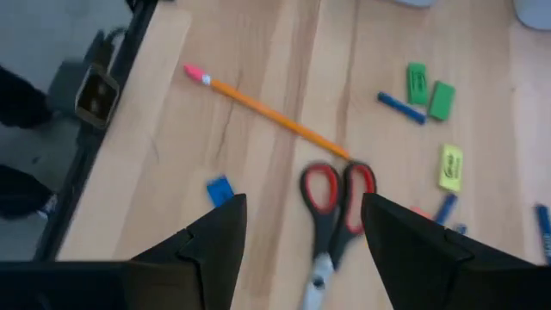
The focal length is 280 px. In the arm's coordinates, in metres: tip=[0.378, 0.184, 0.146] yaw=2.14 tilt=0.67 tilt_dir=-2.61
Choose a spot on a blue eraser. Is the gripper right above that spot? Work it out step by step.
Blue eraser: at (219, 189)
Where the gripper would land: (283, 227)
Error right in the image ≈ -0.059 m
Error up in the image ≈ 0.033 m
Image right, in the arm's axes = (cos(yaw), sin(yaw)) = (cos(2.14), sin(2.14)) = (-0.539, 0.842)
Image up, in the arm's axes = (-sin(yaw), cos(yaw)) = (-0.842, -0.539)
Move = error right * image right + error up * image up = -0.059 * (-0.539, 0.842) + 0.033 * (-0.842, -0.539) = (0.004, -0.067) m
New position = tip + move = (0.378, 0.184) + (0.004, -0.067) = (0.382, 0.117) m
Distance to move = sqrt(0.004^2 + (-0.067)^2) = 0.067 m
Lined up (within 0.02 m)? 0.067 >= 0.02, so no
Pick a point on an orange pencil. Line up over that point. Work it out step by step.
Orange pencil: at (257, 108)
Where the gripper would land: (283, 227)
Error right in the image ≈ -0.025 m
Error up in the image ≈ 0.116 m
Image right, in the arm's axes = (cos(yaw), sin(yaw)) = (cos(2.14), sin(2.14)) = (-0.539, 0.842)
Image up, in the arm's axes = (-sin(yaw), cos(yaw)) = (-0.842, -0.539)
Move = error right * image right + error up * image up = -0.025 * (-0.539, 0.842) + 0.116 * (-0.842, -0.539) = (-0.084, -0.084) m
New position = tip + move = (0.378, 0.184) + (-0.084, -0.084) = (0.294, 0.100) m
Distance to move = sqrt((-0.084)^2 + (-0.084)^2) = 0.119 m
Lined up before the move (within 0.02 m)? 0.119 >= 0.02, so no
